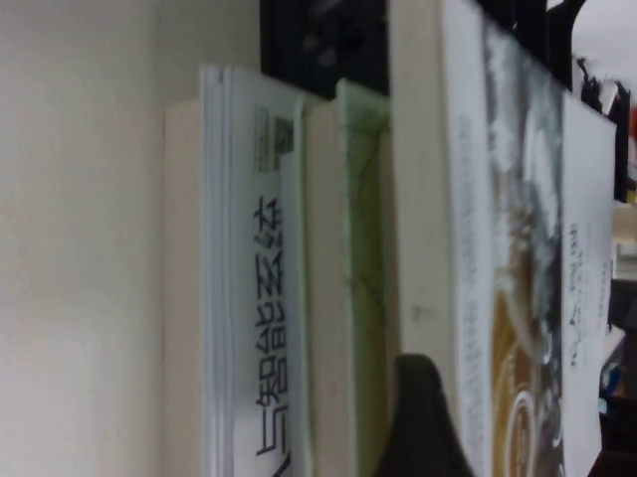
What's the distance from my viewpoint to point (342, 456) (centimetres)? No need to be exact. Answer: Estimated at 22cm.
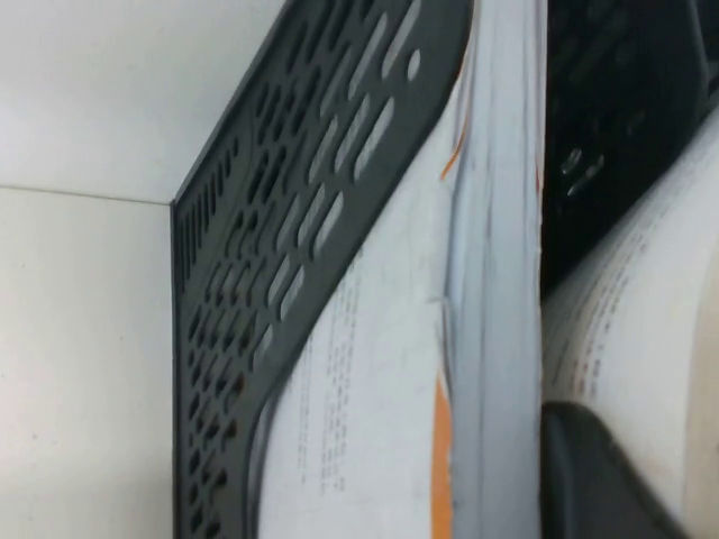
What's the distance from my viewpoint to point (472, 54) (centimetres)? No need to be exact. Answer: Estimated at 14cm.
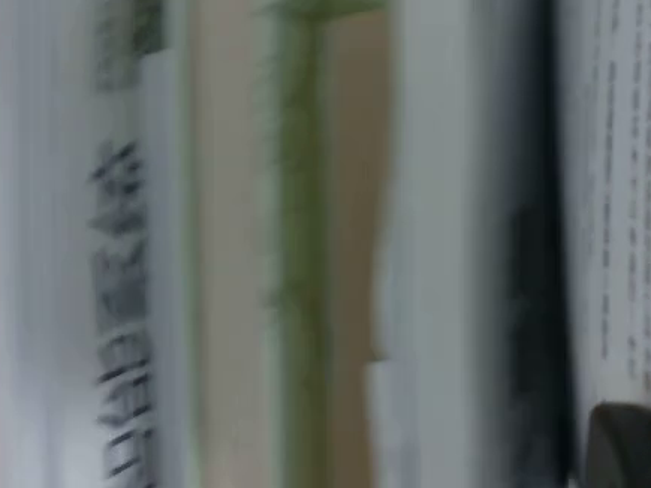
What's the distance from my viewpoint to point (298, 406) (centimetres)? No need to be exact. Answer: Estimated at 20cm.
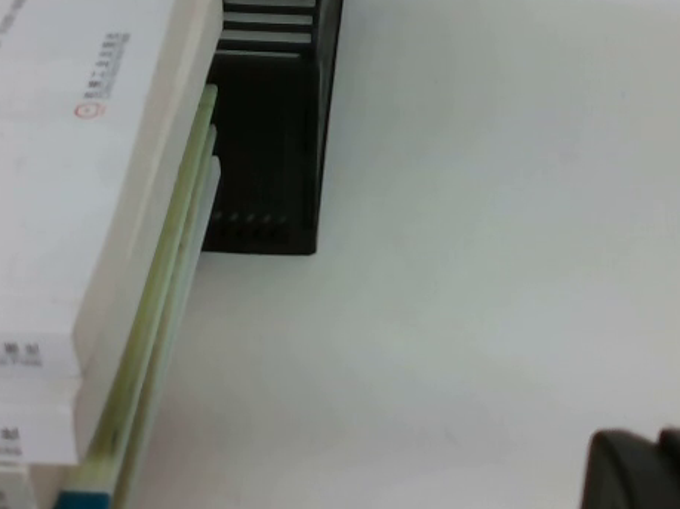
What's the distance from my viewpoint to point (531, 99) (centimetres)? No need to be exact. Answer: Estimated at 48cm.
